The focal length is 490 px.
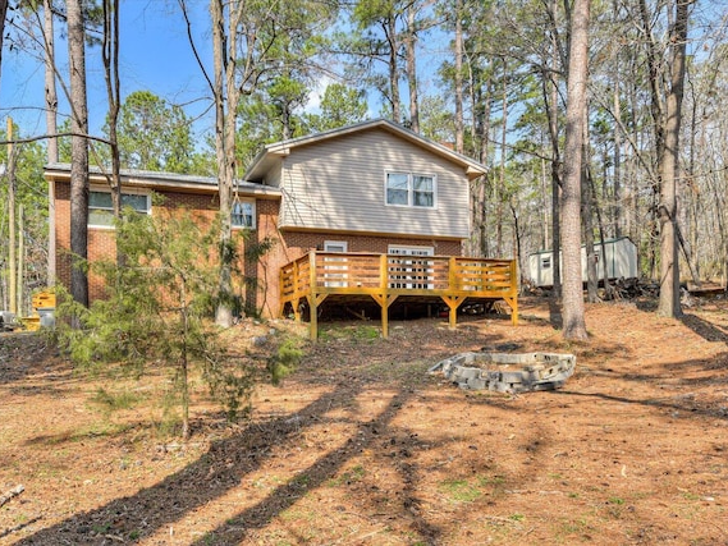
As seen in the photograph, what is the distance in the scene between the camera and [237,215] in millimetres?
14799

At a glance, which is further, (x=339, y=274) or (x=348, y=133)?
(x=348, y=133)

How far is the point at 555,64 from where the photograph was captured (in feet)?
59.1

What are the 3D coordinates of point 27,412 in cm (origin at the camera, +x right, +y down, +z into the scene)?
(-438, 181, 633)

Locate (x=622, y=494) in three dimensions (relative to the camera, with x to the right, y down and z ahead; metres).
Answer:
(1.91, 1.63, 3.70)

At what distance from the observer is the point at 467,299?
1487cm

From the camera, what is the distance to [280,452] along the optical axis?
5.01 m

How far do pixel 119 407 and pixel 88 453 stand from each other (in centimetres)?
74

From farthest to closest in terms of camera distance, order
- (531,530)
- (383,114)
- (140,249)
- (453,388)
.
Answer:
(383,114) → (453,388) → (140,249) → (531,530)

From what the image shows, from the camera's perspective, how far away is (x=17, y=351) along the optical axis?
9.81 meters

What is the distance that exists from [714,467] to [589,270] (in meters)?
12.4

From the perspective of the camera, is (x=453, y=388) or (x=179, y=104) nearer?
(x=453, y=388)

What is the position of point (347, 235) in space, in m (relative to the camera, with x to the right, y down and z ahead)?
(-0.54, -1.18, 15.73)

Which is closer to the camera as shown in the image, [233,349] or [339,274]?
[233,349]

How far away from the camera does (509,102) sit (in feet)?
90.3

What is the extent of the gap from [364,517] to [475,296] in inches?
412

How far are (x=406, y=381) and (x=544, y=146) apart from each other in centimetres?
2977

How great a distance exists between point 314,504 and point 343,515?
33 centimetres

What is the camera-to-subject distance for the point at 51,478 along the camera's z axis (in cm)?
437

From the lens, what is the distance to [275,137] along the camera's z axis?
26.5 meters

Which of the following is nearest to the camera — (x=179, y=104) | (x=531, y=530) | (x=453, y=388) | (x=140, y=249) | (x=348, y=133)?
(x=531, y=530)

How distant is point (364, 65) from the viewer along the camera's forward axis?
2274 centimetres

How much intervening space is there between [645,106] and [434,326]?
1650 cm
